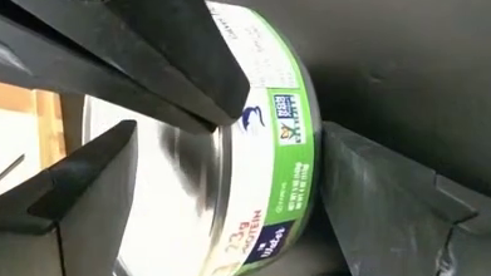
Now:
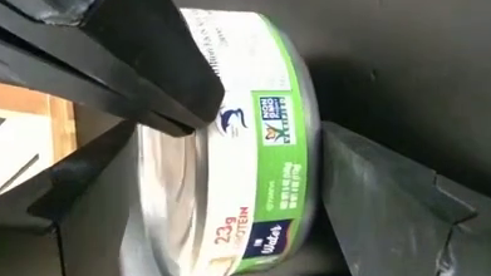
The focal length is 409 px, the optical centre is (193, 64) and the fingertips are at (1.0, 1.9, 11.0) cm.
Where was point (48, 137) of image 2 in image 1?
[34, 137]
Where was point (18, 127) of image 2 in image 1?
[2, 126]
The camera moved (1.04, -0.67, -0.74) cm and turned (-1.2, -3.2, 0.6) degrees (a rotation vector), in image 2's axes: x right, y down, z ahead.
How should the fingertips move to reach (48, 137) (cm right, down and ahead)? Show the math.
Match in image 1: (34, 137)
Lens distortion: small
Without the rotation = (34, 137) rotated by (1.2, 3.2, -0.6) degrees = (61, 128)
Disparity in x = 61 - 48 = 13 px
Pixels from centre = 61 - 193 = -132 px
Depth = (focal length × move right - pixels from centre × move ahead) / disparity = (409 × 1.04 - (-132) × (-0.74)) / 13 = (425.36 - 97.68) / 13 = 327.68 / 13 = 25.2 cm
Right of the camera = (x - centre x) × depth / focal length = (48 - 193) × 25.2 / 409 = -8.9 cm
Down from the camera = (y - centre y) × depth / focal length = (137 - 64) × 25.2 / 409 = 4.5 cm
From the fingertips = (right, down, depth) - fingertips = (-8.9, 4.5, 25.2) - (1.0, 1.9, 11.0) = (-9.9, 2.6, 14.2) cm
Between the fingers? no
